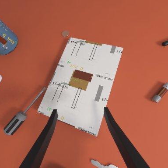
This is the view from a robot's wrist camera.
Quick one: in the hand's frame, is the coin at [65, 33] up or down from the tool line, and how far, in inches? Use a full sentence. Aligning the fingers with the coin at [65, 33], as seen in the wrist camera, takes a vertical move of 4.2 inches up.
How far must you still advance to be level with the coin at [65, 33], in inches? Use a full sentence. Along the gripper's pointing direction, the coin at [65, 33] lies ahead of the fingertips by 7.4 inches.
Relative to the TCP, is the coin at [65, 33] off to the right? no
